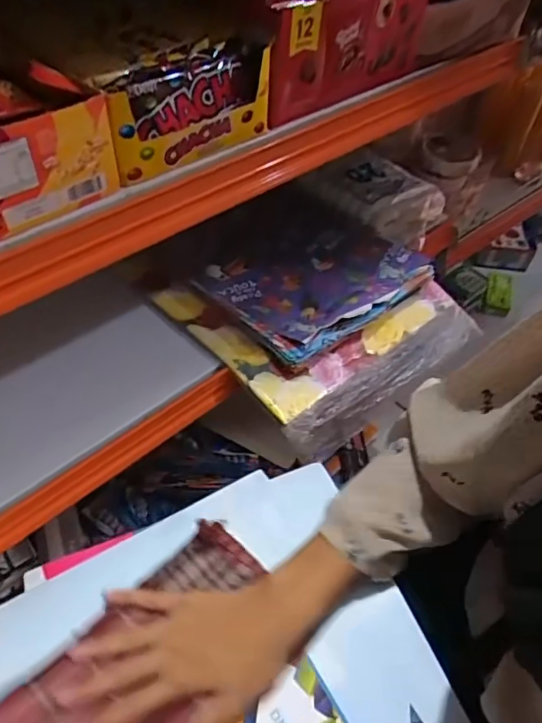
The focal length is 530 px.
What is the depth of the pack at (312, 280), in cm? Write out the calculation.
Edge pixels: (244, 222), (363, 326)
Physical size: about 20.3 cm
Size in the image = sqrt((363 - 244)^2 + (326 - 222)^2) = 158 px
Distance from the camera = focal length * physical size / size in the image = 530 * 20.3 / 158 = 68.1 cm
